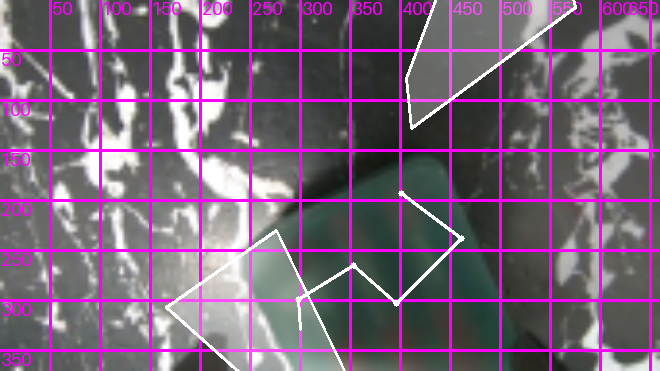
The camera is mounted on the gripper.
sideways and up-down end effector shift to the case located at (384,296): Right: 0.3 cm, then up: 0.9 cm
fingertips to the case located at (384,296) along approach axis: 1.0 cm
